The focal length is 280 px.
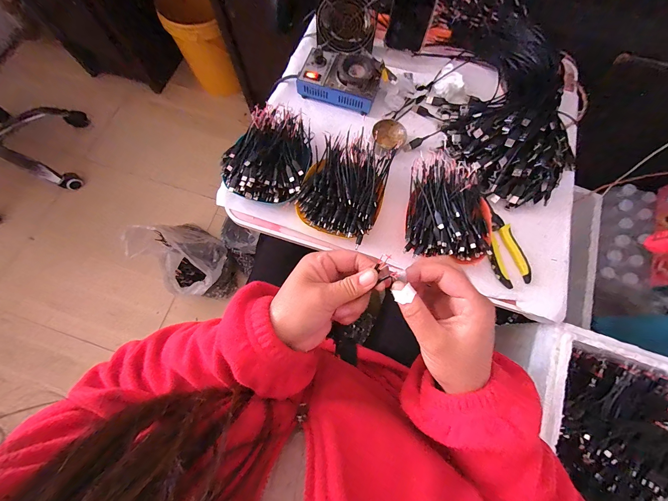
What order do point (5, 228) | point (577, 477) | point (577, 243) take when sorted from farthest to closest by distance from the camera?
point (5, 228) > point (577, 243) > point (577, 477)

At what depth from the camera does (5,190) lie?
953mm

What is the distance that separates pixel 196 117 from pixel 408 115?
3.532 feet

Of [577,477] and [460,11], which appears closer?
[577,477]

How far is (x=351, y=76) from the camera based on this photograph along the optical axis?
527mm

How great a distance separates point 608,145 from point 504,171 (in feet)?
1.58

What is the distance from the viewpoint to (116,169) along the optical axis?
1089 millimetres

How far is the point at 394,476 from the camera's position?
22.3 centimetres

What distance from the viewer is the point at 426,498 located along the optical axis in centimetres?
21.2

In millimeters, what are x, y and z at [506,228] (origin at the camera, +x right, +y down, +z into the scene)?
(295, -37, 480)

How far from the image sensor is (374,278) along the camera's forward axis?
0.25 meters

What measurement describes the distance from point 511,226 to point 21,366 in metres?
1.59

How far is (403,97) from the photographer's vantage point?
56.1 centimetres

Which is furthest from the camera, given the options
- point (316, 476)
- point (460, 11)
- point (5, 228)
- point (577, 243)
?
point (5, 228)

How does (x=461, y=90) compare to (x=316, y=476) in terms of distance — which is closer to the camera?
(x=316, y=476)

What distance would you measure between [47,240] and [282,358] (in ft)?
4.27

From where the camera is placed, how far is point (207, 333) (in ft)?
0.91

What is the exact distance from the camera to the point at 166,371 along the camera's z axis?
27.2 cm

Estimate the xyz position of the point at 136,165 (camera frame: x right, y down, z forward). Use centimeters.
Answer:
(-77.1, -33.0, 109.9)

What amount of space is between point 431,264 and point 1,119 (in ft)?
5.12

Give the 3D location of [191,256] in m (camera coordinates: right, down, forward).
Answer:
(-0.360, 0.015, 0.711)

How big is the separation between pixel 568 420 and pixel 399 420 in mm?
358

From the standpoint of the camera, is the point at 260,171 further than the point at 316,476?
Yes
